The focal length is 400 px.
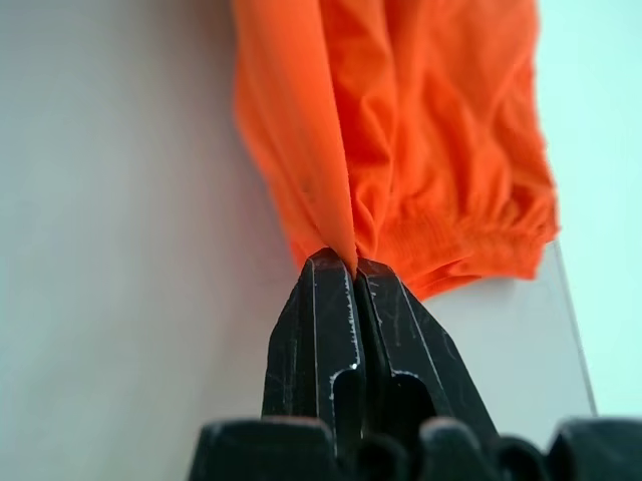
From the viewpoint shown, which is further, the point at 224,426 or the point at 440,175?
the point at 440,175

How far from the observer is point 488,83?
0.20 metres

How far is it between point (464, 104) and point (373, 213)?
113 millimetres

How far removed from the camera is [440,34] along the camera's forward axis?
0.613ft

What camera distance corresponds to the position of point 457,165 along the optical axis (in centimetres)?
18.3

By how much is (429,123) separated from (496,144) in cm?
4.9

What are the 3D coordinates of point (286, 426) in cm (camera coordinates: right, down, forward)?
(-0.4, 2.3, 4.9)

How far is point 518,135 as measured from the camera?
0.684 ft

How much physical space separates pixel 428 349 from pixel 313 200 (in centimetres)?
4.2

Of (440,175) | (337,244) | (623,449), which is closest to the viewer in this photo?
(623,449)

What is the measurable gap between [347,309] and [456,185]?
133 millimetres

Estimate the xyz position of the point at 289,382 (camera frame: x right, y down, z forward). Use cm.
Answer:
(-0.4, 2.1, 5.7)

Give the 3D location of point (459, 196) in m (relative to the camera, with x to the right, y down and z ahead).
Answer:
(0.066, -0.019, 0.181)

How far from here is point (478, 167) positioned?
187 mm

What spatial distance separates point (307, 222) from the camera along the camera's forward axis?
10.0cm

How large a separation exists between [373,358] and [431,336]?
0.41 inches

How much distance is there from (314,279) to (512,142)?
180 mm

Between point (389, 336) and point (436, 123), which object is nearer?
point (389, 336)

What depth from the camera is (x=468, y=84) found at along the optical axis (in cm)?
19.4

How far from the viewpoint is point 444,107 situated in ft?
0.60

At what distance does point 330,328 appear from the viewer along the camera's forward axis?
63mm

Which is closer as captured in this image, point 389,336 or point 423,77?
point 389,336

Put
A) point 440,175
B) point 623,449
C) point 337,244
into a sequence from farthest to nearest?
point 440,175, point 337,244, point 623,449
